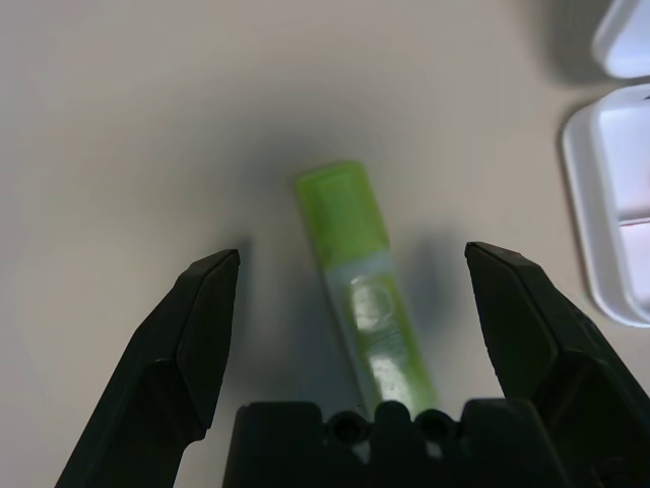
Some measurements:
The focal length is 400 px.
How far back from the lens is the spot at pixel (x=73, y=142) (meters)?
about 0.145m

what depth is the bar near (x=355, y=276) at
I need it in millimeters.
about 140mm

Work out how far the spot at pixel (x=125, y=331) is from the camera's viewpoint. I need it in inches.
about 5.5in

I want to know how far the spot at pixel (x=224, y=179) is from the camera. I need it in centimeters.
about 14.7cm

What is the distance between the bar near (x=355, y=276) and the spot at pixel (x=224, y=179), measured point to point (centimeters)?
about 5.9cm

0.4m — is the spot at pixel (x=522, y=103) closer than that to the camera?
yes

